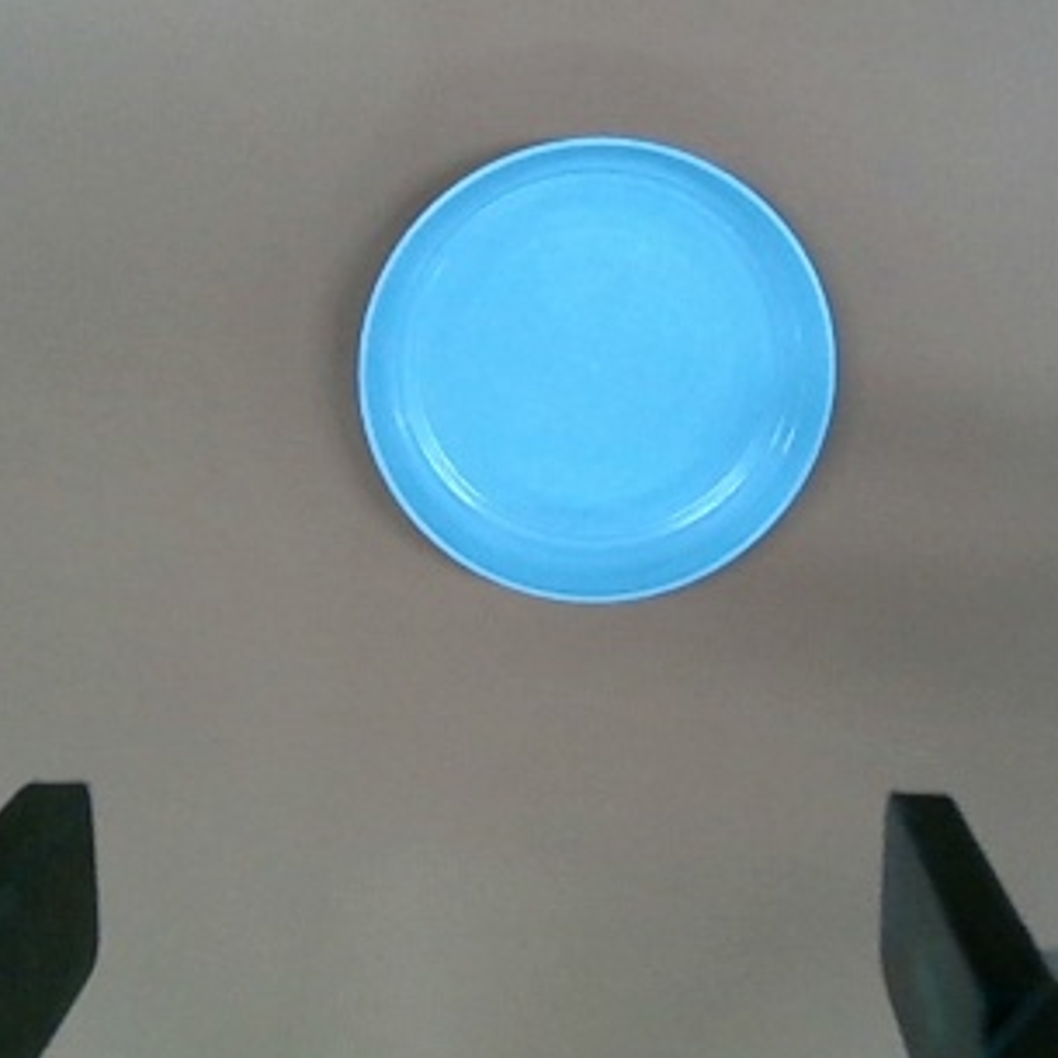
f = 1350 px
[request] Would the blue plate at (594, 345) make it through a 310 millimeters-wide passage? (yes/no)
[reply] Yes.
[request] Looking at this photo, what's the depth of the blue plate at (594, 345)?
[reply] About 57.0 centimeters from the camera.
